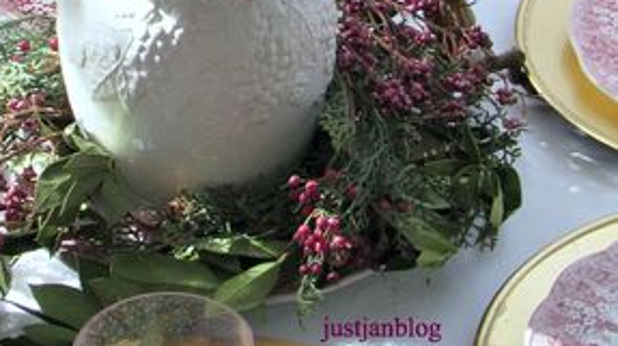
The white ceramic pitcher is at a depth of one hundred seventy-five centimetres.
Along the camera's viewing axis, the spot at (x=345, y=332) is one hundred seventy-seven centimetres out.
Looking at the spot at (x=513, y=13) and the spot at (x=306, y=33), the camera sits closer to the spot at (x=306, y=33).
